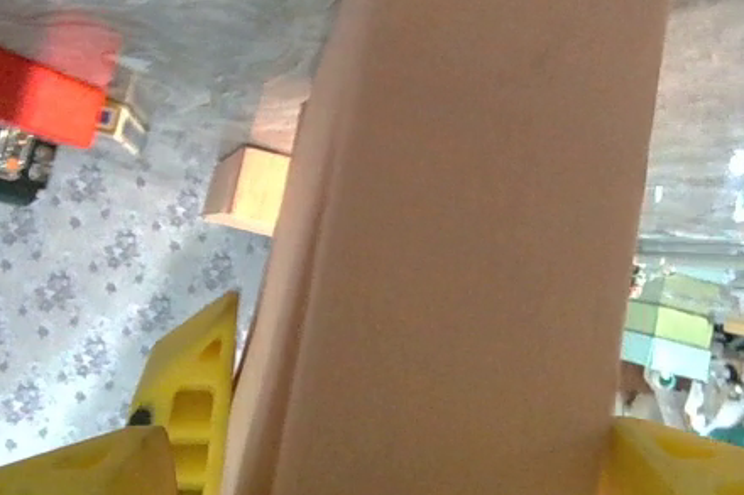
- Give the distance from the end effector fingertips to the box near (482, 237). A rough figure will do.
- 35 mm
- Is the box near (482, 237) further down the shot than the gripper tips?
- no
